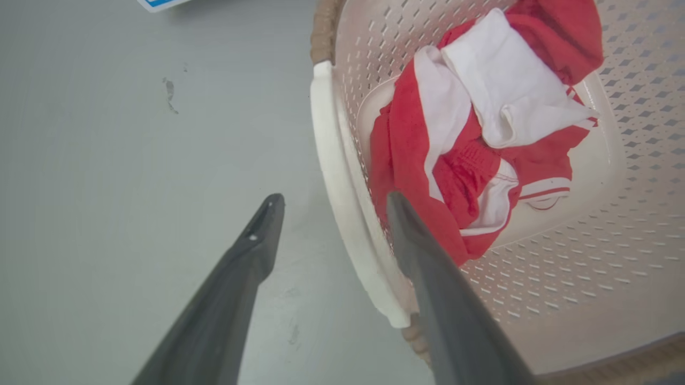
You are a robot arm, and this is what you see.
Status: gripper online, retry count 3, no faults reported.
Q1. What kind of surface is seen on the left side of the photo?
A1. A plain grey surface

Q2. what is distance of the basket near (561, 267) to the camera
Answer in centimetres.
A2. ~20.8 centimeters

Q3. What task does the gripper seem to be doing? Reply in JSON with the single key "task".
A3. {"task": "gripping or moving a laundry basket"}

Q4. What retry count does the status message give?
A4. 3 retries

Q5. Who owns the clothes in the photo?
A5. The photo can't tell.

